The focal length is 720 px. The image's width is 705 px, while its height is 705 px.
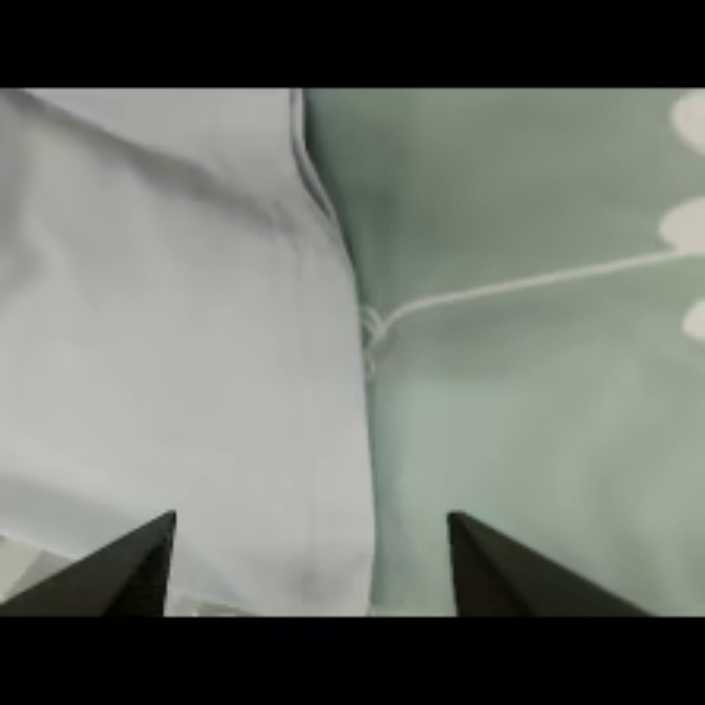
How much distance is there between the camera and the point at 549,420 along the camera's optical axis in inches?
7.59

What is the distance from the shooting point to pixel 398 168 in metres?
0.174

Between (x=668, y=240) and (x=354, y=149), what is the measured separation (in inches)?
2.93

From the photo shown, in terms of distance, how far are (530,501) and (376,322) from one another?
7.0 centimetres

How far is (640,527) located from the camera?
19.8cm

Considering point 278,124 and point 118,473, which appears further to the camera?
point 118,473

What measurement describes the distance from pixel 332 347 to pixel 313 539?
0.082m

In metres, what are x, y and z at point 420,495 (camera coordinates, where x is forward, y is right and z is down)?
(0.226, 0.036, 0.033)

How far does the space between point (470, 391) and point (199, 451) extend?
0.344 feet

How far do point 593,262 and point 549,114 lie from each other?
3.5 centimetres

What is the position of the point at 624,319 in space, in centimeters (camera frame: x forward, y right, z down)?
(17.0, 7.5, -1.7)

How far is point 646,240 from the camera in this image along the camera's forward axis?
0.159m

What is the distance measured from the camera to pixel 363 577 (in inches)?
10.13

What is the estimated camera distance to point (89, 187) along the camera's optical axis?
21.6 cm

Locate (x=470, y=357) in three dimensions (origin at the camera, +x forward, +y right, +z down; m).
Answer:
(0.193, 0.044, -0.009)

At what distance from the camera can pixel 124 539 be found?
0.565 feet

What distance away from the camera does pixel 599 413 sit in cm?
18.5

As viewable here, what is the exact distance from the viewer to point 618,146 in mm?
151

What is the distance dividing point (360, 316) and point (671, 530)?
102 mm

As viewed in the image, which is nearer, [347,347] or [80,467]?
[347,347]
